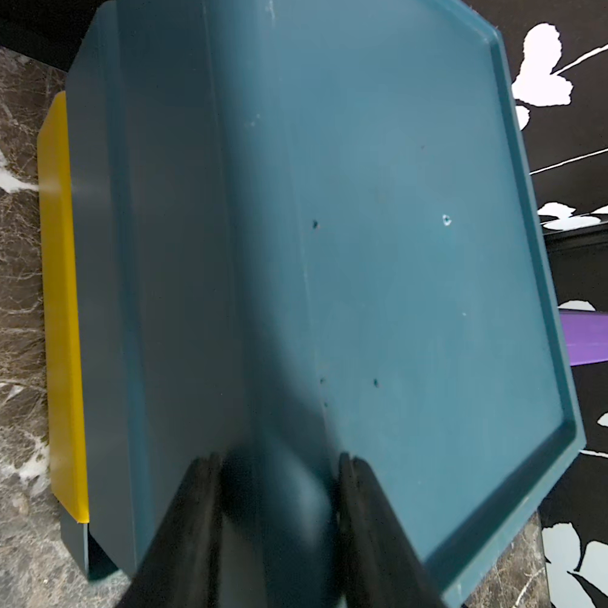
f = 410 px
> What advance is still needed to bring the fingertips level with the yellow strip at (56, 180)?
Roughly 14.8 cm
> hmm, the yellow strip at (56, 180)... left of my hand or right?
Left
